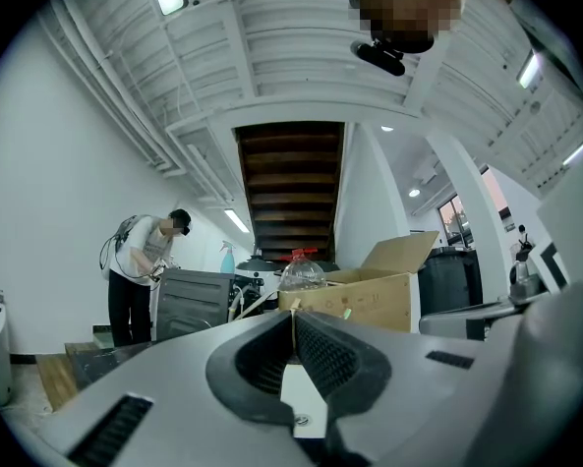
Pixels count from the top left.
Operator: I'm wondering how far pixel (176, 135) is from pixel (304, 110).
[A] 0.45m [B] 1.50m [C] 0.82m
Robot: B
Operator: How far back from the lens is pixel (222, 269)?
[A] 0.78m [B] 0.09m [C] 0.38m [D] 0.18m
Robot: A
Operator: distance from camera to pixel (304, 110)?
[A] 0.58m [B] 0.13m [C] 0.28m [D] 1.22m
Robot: D
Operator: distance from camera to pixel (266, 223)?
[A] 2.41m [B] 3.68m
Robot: A
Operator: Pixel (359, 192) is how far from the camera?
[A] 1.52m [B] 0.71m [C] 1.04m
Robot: A
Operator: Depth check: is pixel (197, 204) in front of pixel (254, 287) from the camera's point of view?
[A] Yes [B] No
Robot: B
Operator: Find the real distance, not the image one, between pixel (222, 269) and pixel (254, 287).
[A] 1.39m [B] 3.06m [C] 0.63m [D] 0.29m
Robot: D
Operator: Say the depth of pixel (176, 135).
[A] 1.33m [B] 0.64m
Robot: A
